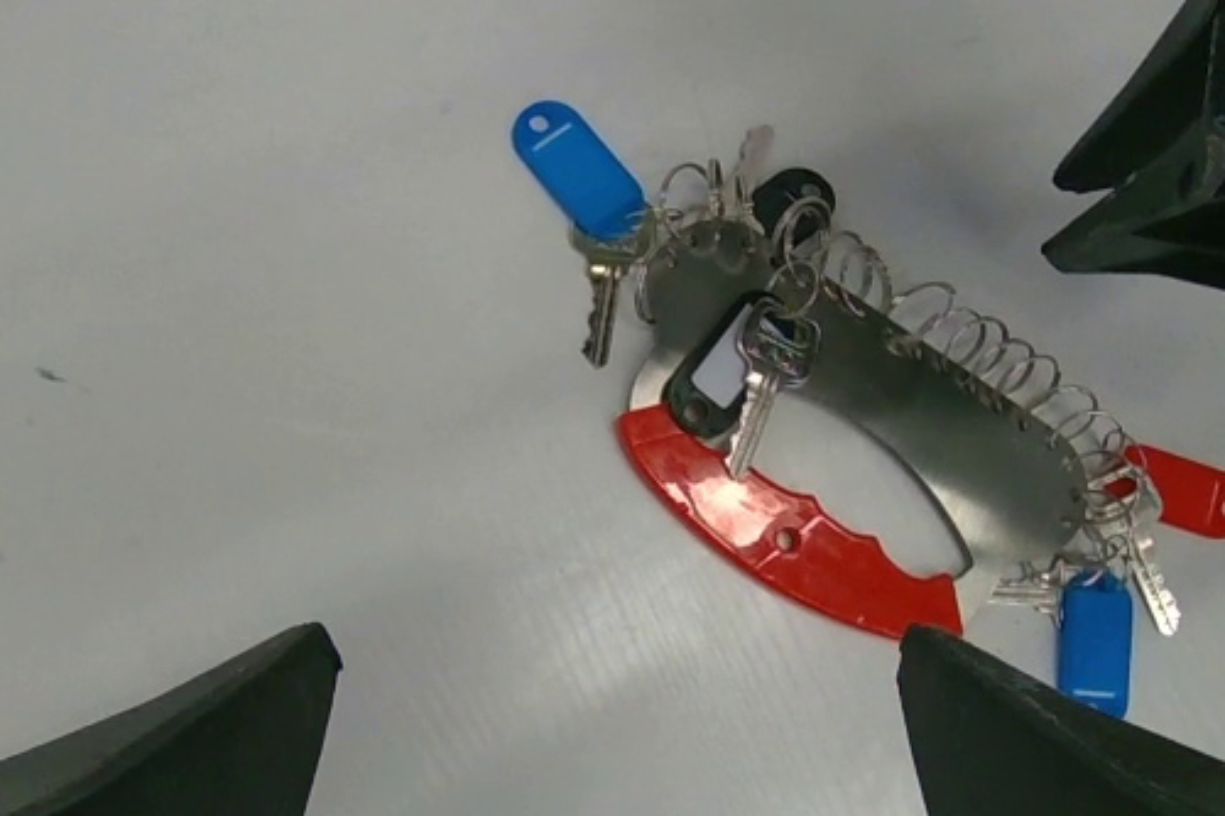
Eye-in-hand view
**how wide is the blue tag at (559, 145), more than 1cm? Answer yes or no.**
Yes.

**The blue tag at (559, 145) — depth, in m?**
0.28m.

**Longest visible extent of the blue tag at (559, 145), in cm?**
5cm.

